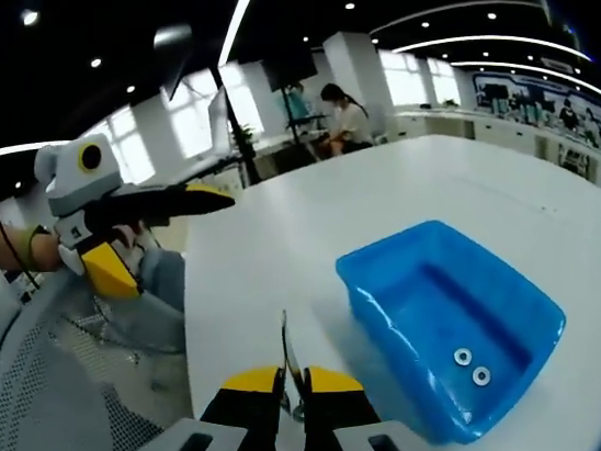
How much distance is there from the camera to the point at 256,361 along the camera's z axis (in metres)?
0.173

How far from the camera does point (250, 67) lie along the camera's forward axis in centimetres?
348.7

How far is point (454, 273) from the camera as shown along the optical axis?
0.185 m

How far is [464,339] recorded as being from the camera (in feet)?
0.447

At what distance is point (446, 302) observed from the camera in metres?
0.174

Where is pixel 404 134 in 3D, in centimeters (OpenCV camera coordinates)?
(150.8, -136.9, 298.2)

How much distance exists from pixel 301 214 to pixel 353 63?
379.0cm

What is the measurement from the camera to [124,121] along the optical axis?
2.903 m

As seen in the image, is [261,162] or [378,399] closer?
[378,399]

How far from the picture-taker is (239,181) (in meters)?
0.625

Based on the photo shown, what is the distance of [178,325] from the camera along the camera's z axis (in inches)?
9.01

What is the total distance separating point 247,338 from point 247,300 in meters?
0.057

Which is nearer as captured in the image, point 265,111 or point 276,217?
point 276,217

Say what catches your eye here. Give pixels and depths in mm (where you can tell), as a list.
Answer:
- thin metal tweezers [285,341]
- blue container [452,325]: 152 mm
- mesh chair [47,414]

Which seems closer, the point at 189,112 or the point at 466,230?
the point at 466,230

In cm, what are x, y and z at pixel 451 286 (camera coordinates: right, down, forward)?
(14.7, 5.4, 18.5)

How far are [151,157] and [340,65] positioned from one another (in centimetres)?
358.2

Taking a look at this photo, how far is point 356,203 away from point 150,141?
4.167 meters
